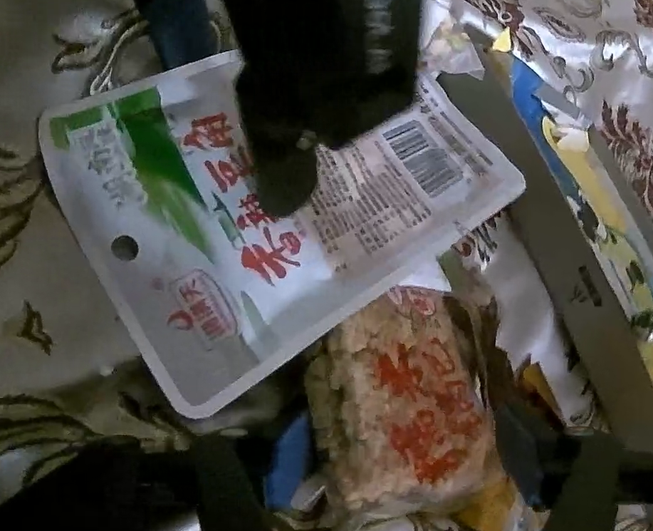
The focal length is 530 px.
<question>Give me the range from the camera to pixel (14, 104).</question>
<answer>11.9 cm</answer>
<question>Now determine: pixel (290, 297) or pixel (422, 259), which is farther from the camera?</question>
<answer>pixel (422, 259)</answer>
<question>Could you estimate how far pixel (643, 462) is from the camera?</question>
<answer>7.5 cm</answer>
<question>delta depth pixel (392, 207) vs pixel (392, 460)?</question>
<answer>3.4 cm</answer>
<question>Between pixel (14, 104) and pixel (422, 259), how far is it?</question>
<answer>13.5 cm</answer>
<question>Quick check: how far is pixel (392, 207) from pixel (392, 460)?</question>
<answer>8.3 cm</answer>
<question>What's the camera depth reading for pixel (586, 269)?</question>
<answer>26.2 cm</answer>
